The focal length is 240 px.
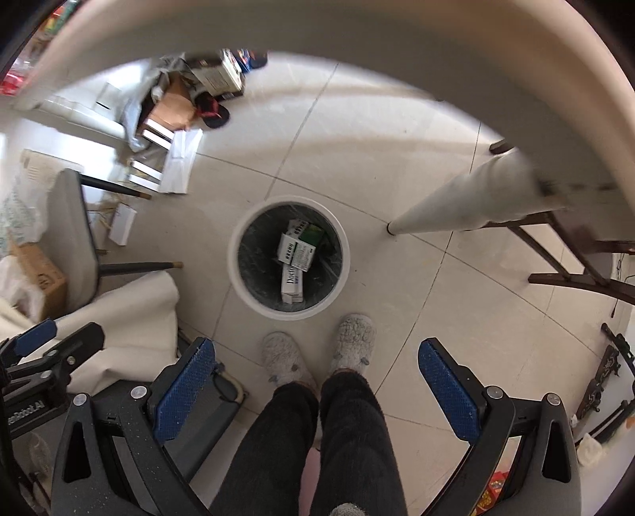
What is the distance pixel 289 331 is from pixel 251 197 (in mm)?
449

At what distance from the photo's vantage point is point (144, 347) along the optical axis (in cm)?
54.3

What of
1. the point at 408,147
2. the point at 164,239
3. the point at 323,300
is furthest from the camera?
the point at 164,239

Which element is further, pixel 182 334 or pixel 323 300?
pixel 182 334

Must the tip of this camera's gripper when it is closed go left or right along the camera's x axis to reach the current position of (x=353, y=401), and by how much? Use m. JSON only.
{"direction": "right", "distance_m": 0.082}

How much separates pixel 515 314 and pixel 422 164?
64.4 centimetres

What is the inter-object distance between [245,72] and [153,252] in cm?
82.1

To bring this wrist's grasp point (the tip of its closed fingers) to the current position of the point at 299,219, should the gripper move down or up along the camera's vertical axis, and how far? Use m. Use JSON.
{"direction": "up", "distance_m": 0.157}

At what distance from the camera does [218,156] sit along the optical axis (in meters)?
0.77

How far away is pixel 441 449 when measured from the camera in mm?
723

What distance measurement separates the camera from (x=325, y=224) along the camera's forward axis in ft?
1.70

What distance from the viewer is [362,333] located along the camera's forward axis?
692 mm

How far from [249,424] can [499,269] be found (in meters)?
1.04

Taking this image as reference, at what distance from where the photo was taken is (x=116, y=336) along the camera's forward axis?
1.585ft

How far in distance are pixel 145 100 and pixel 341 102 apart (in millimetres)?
745

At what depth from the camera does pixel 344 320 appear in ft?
2.43

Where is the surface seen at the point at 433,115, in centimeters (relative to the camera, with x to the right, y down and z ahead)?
(42.4, -55.7, 68.1)

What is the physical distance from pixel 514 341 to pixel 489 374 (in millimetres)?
164

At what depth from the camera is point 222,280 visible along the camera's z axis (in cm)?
78.1

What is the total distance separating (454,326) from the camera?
0.71 metres

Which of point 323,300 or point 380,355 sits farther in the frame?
point 380,355

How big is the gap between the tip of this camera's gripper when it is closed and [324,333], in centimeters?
64.3

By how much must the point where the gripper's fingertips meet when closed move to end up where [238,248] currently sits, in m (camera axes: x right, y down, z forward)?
(-0.168, -0.084, 0.383)

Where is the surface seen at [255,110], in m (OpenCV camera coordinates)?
(-0.220, -0.585, 0.745)

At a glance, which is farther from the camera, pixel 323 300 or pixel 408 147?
pixel 408 147

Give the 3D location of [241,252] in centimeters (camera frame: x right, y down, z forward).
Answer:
(-16.5, -3.8, 52.4)

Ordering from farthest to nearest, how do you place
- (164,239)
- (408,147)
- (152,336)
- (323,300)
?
(164,239), (408,147), (152,336), (323,300)
